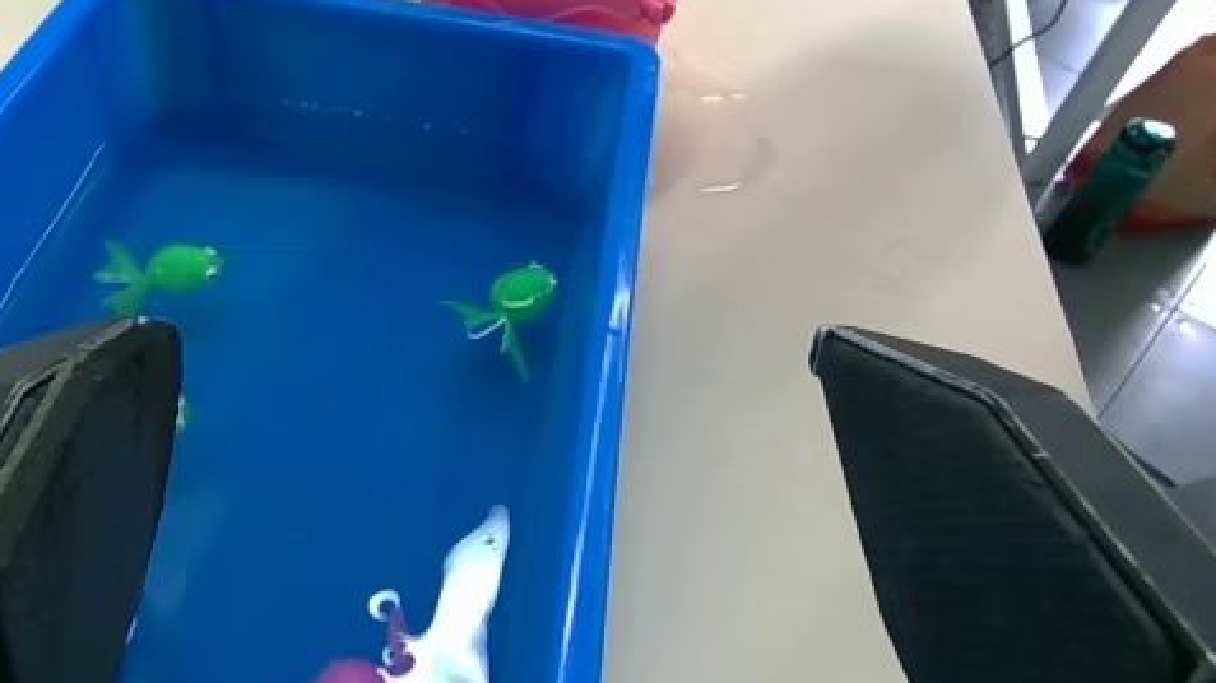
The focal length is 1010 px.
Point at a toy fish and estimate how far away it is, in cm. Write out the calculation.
Location: (179, 268)
Edges: (95, 279), (212, 279)
Size in pixels = 212 − 95 = 117 px
Real size ≈ 3.7 cm
Depth = focal length × real size ÷ size in pixels = 1010 × 3.7 ÷ 117 = 31.9 cm
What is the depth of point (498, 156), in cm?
36.6
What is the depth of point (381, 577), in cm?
25.6
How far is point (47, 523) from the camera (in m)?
0.06
